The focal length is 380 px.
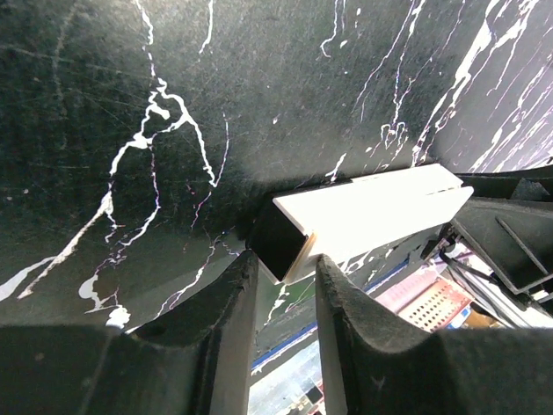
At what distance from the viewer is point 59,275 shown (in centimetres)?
10.1

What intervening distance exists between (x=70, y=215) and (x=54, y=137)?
22 millimetres

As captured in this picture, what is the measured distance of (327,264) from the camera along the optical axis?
0.399 feet

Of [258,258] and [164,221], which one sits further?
[258,258]

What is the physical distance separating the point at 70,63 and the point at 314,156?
0.295 ft

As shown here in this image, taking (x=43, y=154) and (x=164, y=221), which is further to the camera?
(x=164, y=221)

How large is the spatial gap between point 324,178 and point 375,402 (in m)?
0.114

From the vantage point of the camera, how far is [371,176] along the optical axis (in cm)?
18.6

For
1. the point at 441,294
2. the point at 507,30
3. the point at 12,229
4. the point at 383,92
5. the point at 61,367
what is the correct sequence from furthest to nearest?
the point at 441,294, the point at 507,30, the point at 383,92, the point at 12,229, the point at 61,367

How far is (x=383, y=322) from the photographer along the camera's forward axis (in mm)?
76

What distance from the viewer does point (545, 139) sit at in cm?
49.5

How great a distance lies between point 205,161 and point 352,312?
2.22 inches

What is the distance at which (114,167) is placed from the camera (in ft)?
0.292

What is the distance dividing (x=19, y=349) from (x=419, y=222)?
19.7 cm

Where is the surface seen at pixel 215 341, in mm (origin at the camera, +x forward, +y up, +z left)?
(64, -23, 10)

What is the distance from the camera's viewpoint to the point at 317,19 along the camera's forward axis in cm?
9.7

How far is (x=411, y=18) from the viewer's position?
0.397 ft

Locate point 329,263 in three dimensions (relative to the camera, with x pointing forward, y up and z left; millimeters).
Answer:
(124, -18, -17)

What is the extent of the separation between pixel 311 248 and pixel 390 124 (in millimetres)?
69

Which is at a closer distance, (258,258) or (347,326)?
(347,326)

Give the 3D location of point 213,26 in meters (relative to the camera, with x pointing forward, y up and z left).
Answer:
(0.080, 0.038, 0.013)

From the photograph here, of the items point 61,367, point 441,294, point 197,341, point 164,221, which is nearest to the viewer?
point 61,367

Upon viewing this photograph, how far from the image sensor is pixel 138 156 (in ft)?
0.297
